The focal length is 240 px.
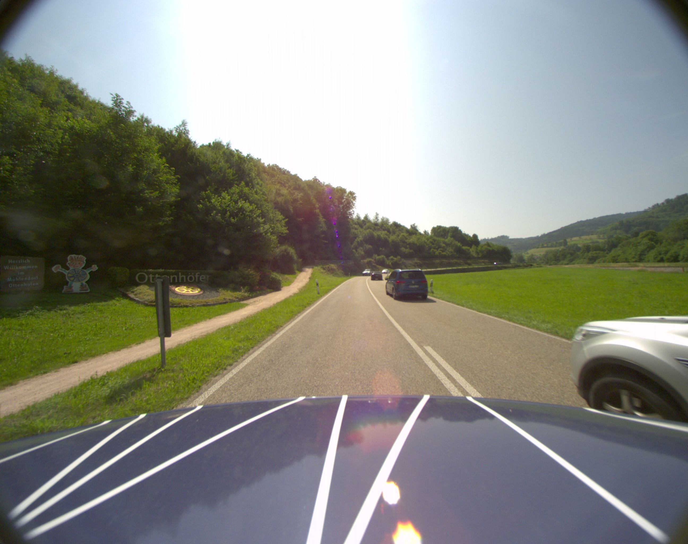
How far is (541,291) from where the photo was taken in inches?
783

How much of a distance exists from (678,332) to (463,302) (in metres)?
6.46

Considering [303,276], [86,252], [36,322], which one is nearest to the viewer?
[36,322]

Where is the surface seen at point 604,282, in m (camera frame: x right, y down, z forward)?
(27.14, 0.82, 25.29)

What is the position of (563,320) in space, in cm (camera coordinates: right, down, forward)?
(847, 177, 937)

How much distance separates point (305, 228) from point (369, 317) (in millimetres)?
51357

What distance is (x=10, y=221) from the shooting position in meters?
10.1

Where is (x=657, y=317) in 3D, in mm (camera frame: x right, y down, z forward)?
(11734, 1621, 9081)

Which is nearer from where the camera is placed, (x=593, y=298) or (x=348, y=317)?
(x=348, y=317)

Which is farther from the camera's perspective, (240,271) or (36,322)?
(240,271)

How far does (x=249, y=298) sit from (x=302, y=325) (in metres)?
9.33

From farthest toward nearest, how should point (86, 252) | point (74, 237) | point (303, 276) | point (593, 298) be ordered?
point (303, 276) > point (86, 252) > point (593, 298) > point (74, 237)

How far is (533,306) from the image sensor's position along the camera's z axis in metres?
13.2

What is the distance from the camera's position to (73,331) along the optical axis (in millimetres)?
7388

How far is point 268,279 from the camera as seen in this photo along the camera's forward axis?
20.1 m

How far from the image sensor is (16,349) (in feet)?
19.3

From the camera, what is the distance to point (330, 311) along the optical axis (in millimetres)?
10281

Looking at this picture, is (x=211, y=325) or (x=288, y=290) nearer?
(x=211, y=325)

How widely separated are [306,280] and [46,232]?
20.4 meters

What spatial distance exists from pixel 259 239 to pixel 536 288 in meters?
26.2

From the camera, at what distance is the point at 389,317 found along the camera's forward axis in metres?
8.74

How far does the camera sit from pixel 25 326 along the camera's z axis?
7391mm

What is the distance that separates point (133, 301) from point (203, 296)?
2.98 meters
